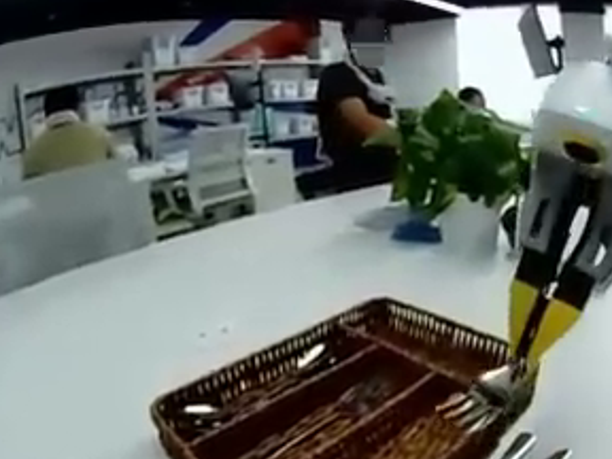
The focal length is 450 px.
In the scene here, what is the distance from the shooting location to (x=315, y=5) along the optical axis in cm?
581.2

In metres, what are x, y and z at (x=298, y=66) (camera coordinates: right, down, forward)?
(-0.083, -2.169, 5.695)

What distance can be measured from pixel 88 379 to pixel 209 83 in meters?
5.42

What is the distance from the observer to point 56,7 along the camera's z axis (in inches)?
167.30

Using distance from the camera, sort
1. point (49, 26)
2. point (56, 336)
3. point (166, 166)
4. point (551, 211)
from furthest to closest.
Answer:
point (49, 26)
point (166, 166)
point (56, 336)
point (551, 211)

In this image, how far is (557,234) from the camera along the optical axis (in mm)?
255

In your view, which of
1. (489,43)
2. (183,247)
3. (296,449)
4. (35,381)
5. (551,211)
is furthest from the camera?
(489,43)

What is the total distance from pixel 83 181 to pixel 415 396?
107.4 cm

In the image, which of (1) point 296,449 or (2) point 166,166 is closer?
(1) point 296,449

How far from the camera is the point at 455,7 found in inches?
207.93

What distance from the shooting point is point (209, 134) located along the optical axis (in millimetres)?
2873

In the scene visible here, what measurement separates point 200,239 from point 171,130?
15.045 ft

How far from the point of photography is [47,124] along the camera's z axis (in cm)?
204.9

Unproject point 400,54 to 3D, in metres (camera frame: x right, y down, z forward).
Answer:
(1.376, -2.628, 6.197)

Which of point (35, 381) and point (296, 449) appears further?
point (35, 381)

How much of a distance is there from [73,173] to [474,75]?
17.693ft

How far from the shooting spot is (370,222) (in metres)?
1.21

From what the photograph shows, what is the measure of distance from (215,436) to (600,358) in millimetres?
504

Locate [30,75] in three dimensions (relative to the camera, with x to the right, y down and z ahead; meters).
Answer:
(-3.183, -1.999, 4.410)

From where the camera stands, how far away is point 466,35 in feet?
17.47

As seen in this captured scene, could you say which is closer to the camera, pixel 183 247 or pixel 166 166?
pixel 183 247

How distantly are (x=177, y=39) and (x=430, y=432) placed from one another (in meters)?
5.78

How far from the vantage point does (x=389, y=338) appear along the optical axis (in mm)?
582
